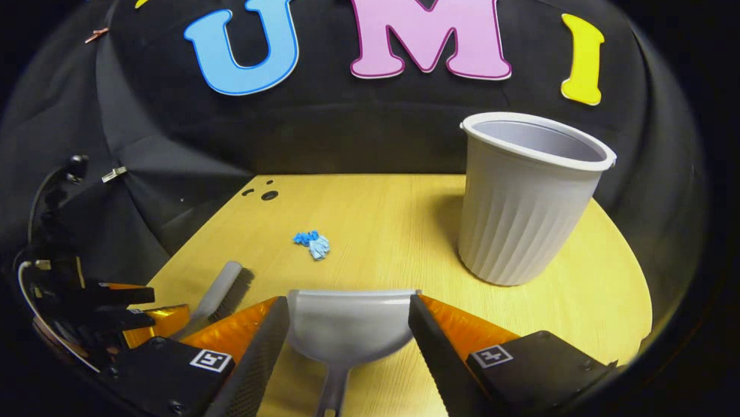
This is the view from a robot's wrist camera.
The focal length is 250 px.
Query: Where in the image do you see the dustpan, and how far from the camera (in centimeters)?
Result: (349, 326), 30.5 centimetres
Query: is the surface at (428, 96) closer than 20 centimetres to the camera
(Y/N)
Result: N
